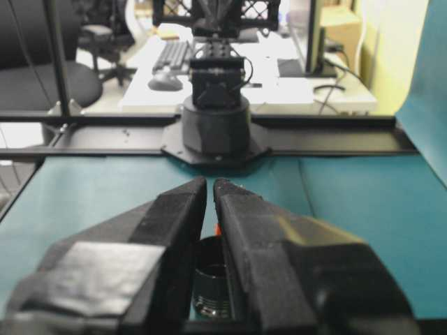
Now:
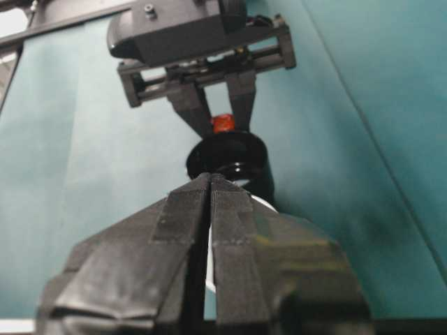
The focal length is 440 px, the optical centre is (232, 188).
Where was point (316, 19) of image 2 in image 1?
[315, 206]
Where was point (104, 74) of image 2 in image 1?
[113, 207]
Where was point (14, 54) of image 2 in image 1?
[32, 165]
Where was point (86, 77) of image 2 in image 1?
[95, 205]
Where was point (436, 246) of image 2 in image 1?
out of view
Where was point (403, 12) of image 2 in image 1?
[391, 219]
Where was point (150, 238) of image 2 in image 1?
on the gripper
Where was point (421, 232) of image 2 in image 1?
out of view
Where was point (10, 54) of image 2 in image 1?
[30, 166]
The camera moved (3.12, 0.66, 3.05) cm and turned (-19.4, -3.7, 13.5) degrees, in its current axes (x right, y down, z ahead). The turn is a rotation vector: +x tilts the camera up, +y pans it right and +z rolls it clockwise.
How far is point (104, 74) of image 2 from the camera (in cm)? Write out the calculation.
Same point in image 1: (113, 207)
Lens distortion: small
With the camera's turn undone = (113, 207) rotated by (19.4, 3.7, -13.5) degrees = (130, 82)
Parallax in x = 130 - 104 = 26 px
Pixels from centre = 130 - 232 = -102 px
Depth = (focal length × move right - pixels from centre × move ahead) / parallax = (440 × 3.12 - (-102) × 3.05) / 26 = (1372.8 - (-311.1)) / 26 = 1683.9 / 26 = 64.8 cm
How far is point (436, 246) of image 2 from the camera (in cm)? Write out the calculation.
Same point in image 1: out of view, so can't triangulate
Depth ≈ 35.5 cm
